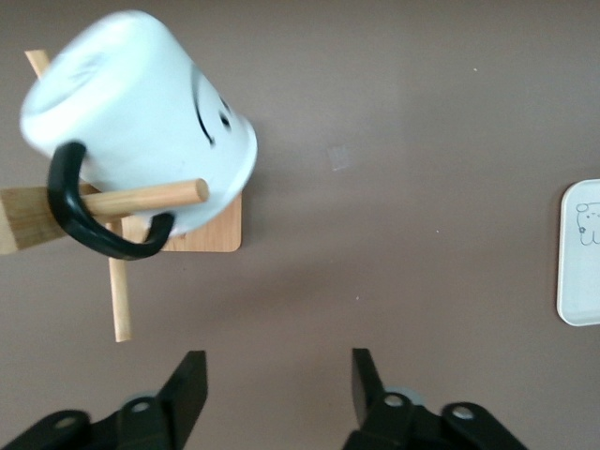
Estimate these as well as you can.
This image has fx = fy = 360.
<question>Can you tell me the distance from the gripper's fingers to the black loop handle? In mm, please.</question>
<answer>108 millimetres</answer>
